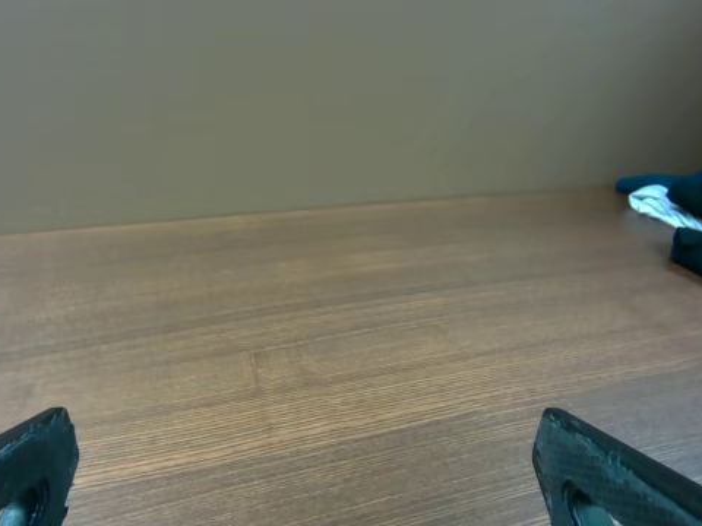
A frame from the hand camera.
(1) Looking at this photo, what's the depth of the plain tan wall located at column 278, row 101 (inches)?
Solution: 21.7 in
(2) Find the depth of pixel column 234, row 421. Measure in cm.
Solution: 31.5 cm
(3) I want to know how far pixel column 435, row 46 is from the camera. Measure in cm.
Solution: 58.4 cm
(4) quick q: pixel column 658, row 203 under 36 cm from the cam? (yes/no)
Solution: no
